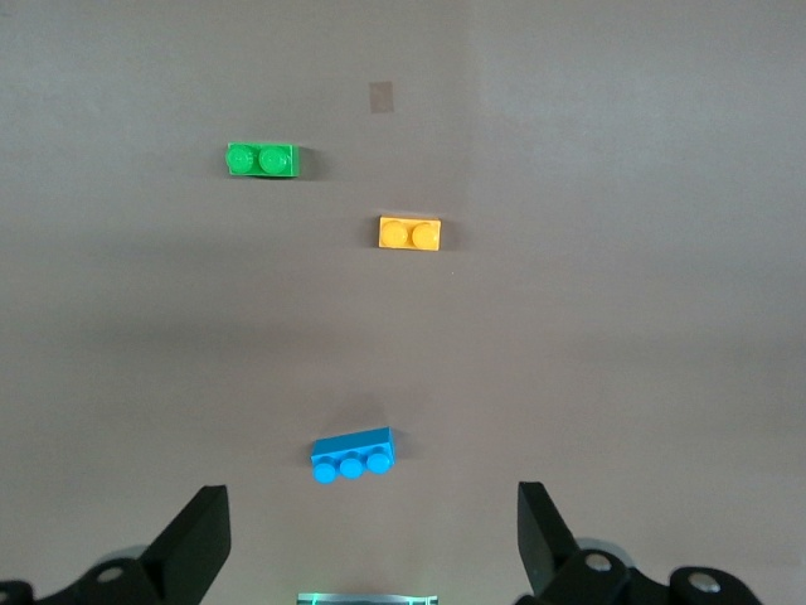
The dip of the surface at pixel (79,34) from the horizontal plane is 0°.
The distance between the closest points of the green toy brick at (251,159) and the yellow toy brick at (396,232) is 9 cm.
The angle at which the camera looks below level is 76°.
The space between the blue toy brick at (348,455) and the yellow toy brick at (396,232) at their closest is 22 cm.
